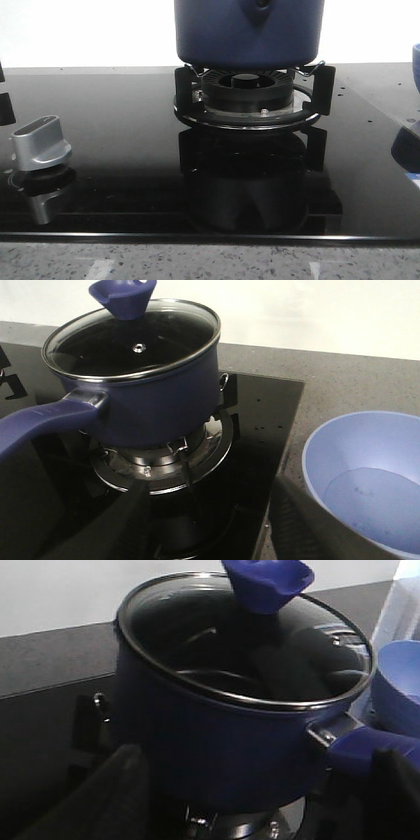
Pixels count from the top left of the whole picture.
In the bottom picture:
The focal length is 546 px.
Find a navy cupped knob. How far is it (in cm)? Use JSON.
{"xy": [268, 577], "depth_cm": 34.6}
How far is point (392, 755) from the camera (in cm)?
10.9
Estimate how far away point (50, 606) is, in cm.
56.0
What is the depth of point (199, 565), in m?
0.657
